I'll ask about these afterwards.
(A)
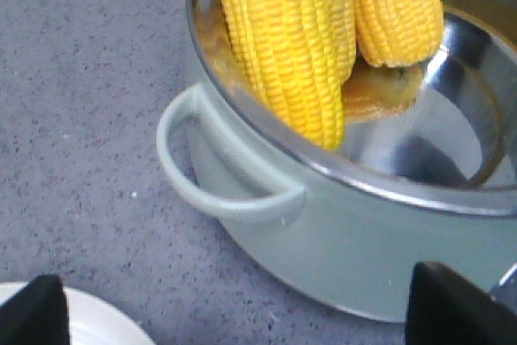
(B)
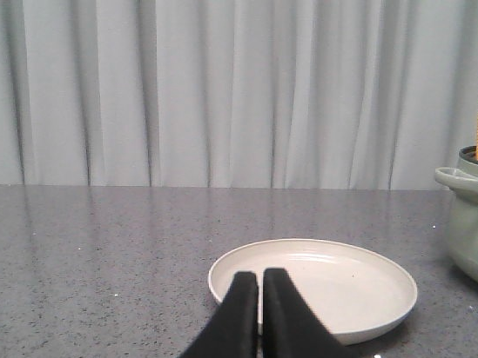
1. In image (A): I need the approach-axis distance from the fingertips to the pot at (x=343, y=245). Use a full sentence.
Measured along the approach axis, the fingertips are short of the pot at (x=343, y=245) by 113 mm.
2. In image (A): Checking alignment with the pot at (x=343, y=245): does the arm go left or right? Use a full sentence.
In the photo, the pot at (x=343, y=245) is found to the right of the gripper.
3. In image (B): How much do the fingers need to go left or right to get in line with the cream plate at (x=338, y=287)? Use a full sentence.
The lateral shift required before the jaws line up with the cream plate at (x=338, y=287) is 83 mm to the right.
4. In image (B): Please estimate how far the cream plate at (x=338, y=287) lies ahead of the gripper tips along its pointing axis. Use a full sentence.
For the fingertips to be even with the cream plate at (x=338, y=287), the arm must advance 265 mm.
